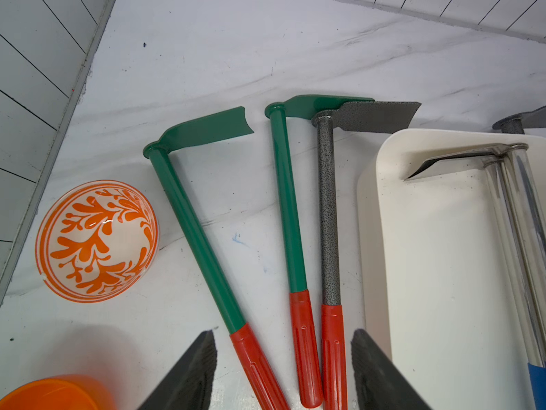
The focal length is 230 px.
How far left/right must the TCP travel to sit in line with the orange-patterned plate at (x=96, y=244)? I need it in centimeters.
20.1 to the left
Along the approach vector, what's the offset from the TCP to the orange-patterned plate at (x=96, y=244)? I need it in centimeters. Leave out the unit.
15.5
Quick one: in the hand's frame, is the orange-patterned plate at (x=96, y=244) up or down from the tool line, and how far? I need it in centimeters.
6.4 down
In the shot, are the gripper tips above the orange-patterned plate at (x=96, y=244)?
no
